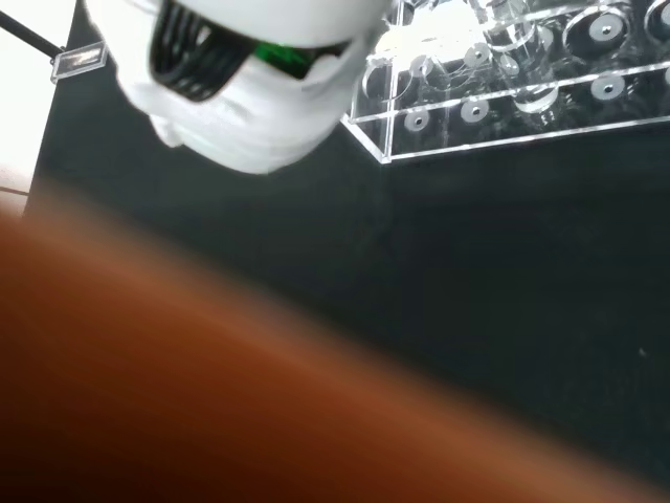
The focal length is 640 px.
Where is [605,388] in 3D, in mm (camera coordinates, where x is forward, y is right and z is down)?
(205, 85, 43)

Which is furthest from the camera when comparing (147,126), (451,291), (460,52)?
(147,126)

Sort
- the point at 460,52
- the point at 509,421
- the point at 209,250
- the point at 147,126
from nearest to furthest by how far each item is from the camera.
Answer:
the point at 509,421, the point at 460,52, the point at 209,250, the point at 147,126

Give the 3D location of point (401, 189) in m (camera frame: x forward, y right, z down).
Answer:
(0.264, 0.026, -0.026)

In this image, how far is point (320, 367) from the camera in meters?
0.254

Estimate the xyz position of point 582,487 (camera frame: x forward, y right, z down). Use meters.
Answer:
(0.199, 0.075, 0.072)

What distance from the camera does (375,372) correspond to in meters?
0.243

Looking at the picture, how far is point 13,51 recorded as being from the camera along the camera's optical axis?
4.381 feet

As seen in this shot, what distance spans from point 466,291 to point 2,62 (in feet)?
4.655

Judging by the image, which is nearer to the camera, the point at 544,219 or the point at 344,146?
the point at 544,219

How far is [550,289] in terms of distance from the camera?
0.733 ft

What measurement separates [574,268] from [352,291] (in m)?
0.085

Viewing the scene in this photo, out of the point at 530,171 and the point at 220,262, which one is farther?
the point at 220,262

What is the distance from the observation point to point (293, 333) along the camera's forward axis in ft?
0.869

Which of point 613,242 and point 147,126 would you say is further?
point 147,126

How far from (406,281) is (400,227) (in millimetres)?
23

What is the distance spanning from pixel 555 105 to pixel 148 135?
0.698ft

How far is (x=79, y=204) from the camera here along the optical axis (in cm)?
35.6

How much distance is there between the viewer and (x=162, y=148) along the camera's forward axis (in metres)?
0.340

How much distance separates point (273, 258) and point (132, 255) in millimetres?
85

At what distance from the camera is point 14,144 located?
5.039 feet

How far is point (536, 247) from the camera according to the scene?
9.07 inches
